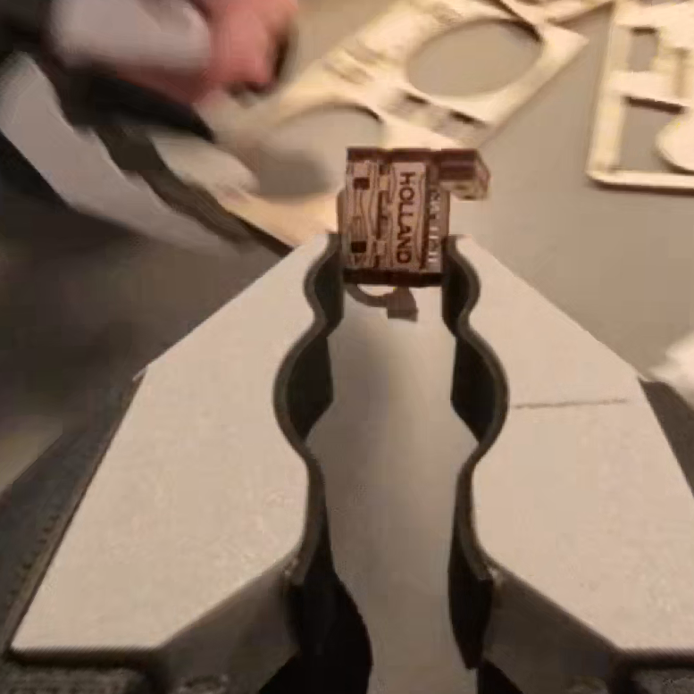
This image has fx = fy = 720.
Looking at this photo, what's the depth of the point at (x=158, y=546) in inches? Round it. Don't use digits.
three inches
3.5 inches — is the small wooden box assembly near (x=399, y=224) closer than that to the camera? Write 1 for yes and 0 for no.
0
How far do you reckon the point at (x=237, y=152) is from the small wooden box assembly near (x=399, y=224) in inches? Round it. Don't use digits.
eight inches
